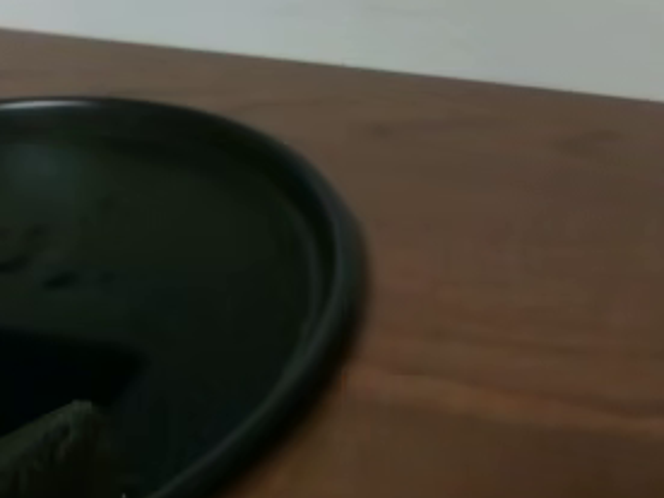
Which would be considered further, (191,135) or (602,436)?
(191,135)

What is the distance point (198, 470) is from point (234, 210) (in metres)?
0.189

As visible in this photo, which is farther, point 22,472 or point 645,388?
point 645,388

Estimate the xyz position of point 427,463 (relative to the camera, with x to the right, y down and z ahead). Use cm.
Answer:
(3.8, 8.2, 30.5)

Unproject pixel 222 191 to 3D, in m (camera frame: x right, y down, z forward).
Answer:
(-0.060, -0.034, 0.470)

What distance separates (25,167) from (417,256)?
0.243 m

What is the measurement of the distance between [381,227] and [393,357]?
0.104 m

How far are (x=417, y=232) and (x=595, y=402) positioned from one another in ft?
0.484

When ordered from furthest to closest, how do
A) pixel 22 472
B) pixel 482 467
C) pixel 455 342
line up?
pixel 455 342 → pixel 482 467 → pixel 22 472

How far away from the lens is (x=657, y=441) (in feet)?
0.989

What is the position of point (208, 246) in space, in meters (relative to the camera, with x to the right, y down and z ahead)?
(-0.061, -0.002, 0.427)

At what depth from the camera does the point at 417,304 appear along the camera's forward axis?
1.252 ft

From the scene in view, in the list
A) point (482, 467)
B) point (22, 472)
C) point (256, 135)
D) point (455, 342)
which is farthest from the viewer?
point (256, 135)

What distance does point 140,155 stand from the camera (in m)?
0.504

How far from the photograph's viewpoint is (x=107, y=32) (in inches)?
26.11

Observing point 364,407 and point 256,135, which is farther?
point 256,135

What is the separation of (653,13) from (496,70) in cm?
12.4

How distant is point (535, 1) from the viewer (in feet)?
1.773

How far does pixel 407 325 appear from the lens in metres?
0.371

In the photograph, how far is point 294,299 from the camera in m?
0.386

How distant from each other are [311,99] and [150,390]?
11.33 inches

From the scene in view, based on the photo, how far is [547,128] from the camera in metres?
0.528

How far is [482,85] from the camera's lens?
1.942ft
